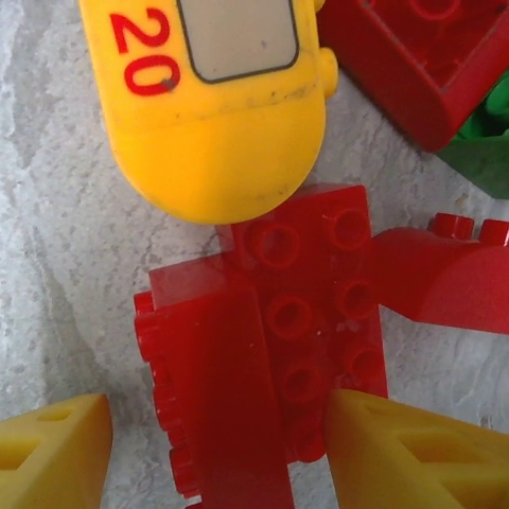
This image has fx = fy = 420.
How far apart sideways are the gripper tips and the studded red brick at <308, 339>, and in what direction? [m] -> Right: 0.020 m
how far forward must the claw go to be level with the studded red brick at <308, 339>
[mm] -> 6 mm
